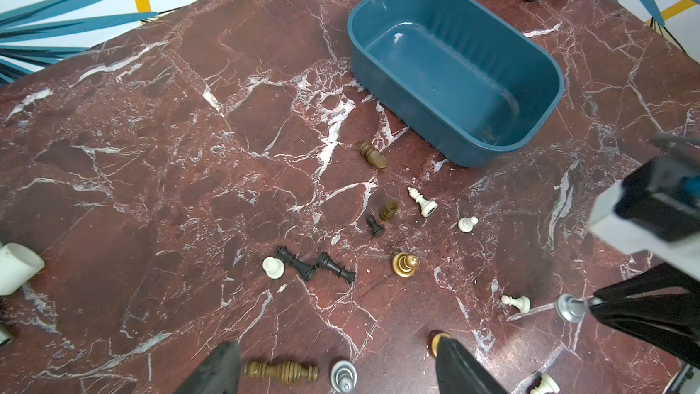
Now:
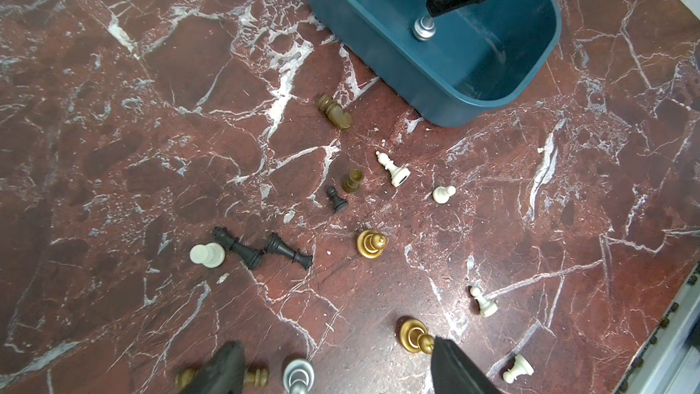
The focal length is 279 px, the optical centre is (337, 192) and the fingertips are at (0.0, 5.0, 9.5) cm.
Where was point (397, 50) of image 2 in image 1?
[422, 105]
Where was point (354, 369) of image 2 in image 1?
[391, 374]
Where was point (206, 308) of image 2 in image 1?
[268, 312]
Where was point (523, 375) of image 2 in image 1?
[550, 393]
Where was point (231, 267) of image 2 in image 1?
[289, 279]
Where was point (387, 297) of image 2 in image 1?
[419, 312]
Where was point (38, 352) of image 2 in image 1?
[142, 339]
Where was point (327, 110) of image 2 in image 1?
[367, 153]
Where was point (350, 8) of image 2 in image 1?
[383, 74]
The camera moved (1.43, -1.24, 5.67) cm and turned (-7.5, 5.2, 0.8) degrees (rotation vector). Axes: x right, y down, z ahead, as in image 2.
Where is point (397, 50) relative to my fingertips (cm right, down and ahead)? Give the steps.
In image 1: (422, 105)
Lens distortion: small, but non-square pixels can throw off triangulation
Estimated depth ≈ 23.8 cm
Right of the camera ≈ 5.1 cm
Down from the camera ≈ -11.4 cm
From the fingertips = (right, down, depth) − fingertips = (5.1, -11.4, 23.8) − (0.0, 5.0, 9.5) = (5.1, -16.4, 14.3) cm
Between the fingers? no
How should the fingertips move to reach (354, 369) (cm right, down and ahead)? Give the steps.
In image 1: (391, 374)
Lens distortion: small
Corrected for the turn = (391, 374) rotated by (7.5, -5.2, -0.8) degrees = (364, 323)
Disparity in y = 323 − 369 = -46 px
Pixels from centre = 323 − 192 = 131 px
Depth = (focal length × move down − pixels from centre × move ahead) ÷ disparity = (279 × (-1.24) − 131 × 5.67) ÷ (-46) = (-345.96 − 742.77) ÷ (-46) = -1088.73 ÷ (-46) = 23.7 cm
Right of the camera ≈ 1.5 cm
Down from the camera ≈ 14.0 cm
From the fingertips = (right, down, depth) − fingertips = (1.5, 14.0, 23.7) − (0.0, 5.0, 9.5) = (1.5, 9.0, 14.2) cm
Between the fingers? no
